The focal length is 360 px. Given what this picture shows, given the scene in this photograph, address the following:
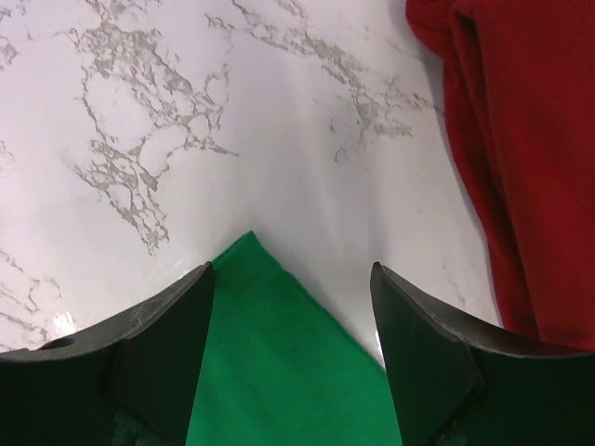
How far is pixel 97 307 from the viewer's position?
16.0 centimetres

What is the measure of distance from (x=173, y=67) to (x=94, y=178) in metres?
0.057

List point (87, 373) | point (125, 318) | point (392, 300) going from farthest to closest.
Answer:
point (392, 300) → point (125, 318) → point (87, 373)

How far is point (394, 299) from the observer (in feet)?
0.378

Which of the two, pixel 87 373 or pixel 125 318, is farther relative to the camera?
pixel 125 318

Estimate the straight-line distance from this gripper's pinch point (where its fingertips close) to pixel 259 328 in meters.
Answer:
0.029

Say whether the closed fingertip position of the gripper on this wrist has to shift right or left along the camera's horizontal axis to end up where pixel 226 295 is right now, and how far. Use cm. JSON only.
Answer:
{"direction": "left", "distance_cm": 2.8}

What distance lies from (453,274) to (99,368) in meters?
0.140

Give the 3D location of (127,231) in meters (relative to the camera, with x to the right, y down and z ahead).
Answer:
(-0.072, 0.003, 0.156)

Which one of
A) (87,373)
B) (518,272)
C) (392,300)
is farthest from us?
(518,272)

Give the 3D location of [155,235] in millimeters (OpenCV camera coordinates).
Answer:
(-60, 5, 156)

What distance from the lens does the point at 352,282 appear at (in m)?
0.158

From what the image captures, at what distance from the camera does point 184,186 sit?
153mm

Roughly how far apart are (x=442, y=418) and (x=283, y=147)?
110mm

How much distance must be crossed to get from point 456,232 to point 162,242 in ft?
0.415

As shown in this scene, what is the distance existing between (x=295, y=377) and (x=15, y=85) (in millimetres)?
170

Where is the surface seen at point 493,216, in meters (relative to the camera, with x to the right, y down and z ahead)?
(0.078, -0.003, 0.143)

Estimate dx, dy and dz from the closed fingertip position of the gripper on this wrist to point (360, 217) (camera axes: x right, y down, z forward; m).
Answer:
(0.029, -0.023, 0.006)

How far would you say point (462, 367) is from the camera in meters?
0.069

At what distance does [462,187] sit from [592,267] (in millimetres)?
53

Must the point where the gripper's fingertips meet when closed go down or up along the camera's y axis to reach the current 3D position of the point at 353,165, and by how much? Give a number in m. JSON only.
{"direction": "up", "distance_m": 0.045}

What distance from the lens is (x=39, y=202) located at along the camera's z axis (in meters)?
0.154

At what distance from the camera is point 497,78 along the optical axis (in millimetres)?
115

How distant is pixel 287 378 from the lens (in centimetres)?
16.0

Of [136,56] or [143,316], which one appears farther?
[136,56]

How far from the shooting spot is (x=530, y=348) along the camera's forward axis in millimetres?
66

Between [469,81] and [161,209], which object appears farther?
[161,209]
